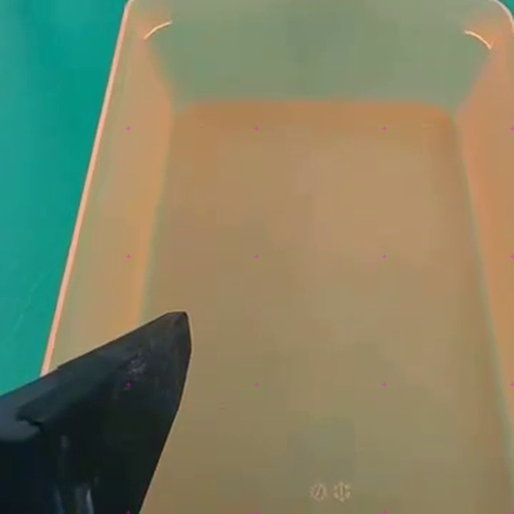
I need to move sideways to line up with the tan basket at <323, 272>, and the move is 0.2 centimetres to the left.
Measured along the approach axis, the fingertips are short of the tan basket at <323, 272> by 12.5 centimetres.
